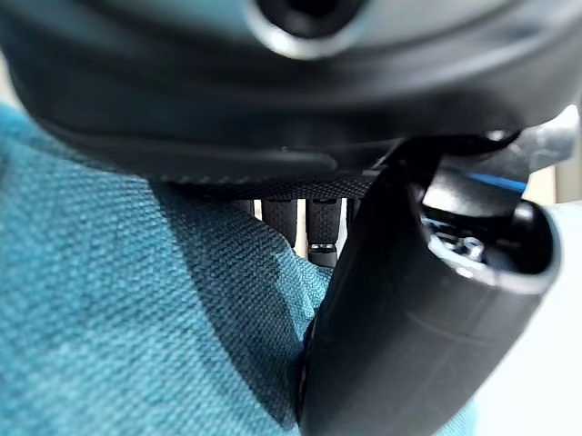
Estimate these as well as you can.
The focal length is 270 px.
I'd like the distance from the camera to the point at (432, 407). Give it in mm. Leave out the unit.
66
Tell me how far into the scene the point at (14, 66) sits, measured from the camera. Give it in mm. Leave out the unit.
45
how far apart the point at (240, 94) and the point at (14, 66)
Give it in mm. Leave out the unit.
38
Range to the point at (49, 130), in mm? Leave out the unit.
52
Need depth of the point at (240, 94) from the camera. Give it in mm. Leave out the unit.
48
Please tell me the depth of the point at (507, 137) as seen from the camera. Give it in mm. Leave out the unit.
59
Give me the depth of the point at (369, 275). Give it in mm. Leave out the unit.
63
